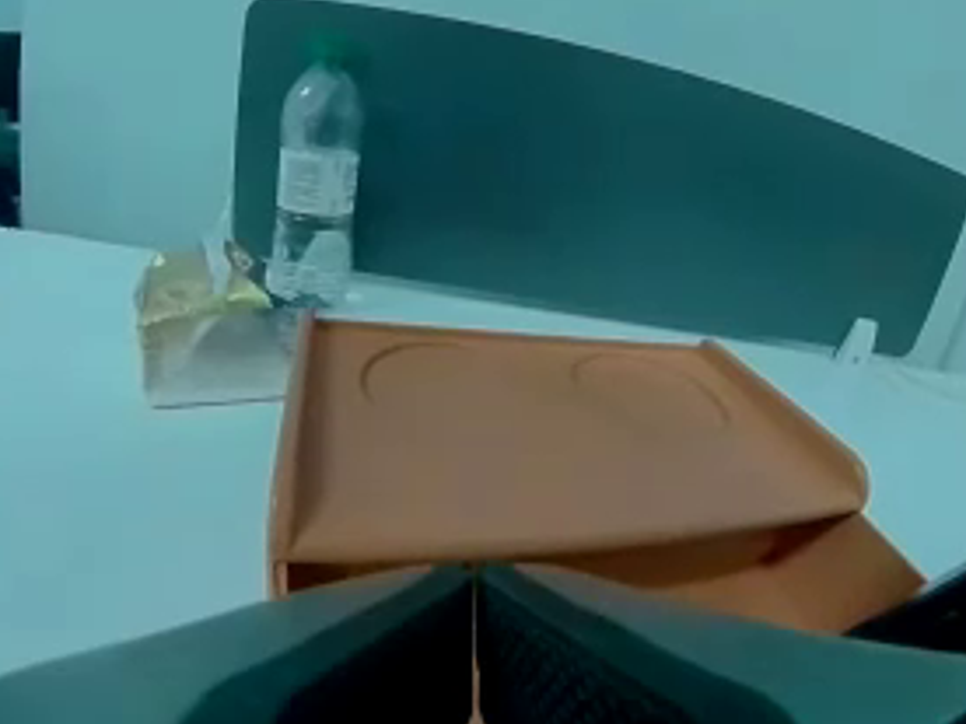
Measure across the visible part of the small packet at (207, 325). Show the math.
True size: about 9.2 cm
Endpoints: (139, 331), (296, 319)
Apparent size = sqrt((296 - 139)^2 + (331 - 319)^2) = 157 px
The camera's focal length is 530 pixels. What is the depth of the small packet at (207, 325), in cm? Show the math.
Depth = focal length * true size / apparent size = 530 * 9.2 / 157 = 31.1 cm
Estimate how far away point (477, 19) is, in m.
0.68
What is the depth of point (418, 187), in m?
0.49
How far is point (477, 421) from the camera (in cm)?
22.4
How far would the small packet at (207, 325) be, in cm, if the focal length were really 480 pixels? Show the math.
Depth = focal length * true size / apparent size = 480 * 9.2 / 157 = 28.1 cm
